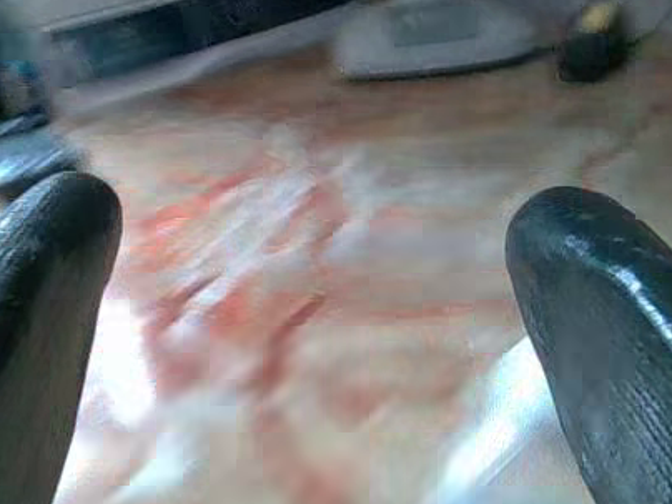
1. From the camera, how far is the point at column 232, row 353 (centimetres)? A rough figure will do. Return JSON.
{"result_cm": 39}
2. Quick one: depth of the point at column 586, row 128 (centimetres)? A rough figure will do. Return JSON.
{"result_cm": 62}
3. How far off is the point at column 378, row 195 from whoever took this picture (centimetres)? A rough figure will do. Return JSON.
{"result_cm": 54}
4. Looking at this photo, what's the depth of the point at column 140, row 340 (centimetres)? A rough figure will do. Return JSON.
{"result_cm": 41}
